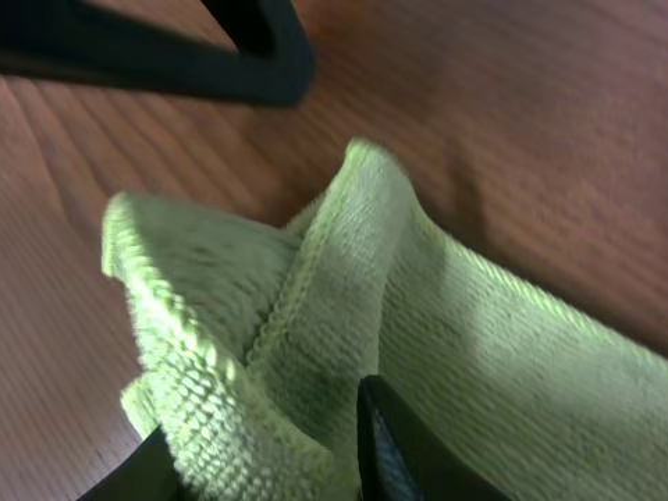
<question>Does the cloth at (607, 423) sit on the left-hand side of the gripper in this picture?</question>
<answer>No.</answer>
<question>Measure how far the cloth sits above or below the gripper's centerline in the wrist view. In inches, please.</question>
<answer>0.8 inches down.</answer>
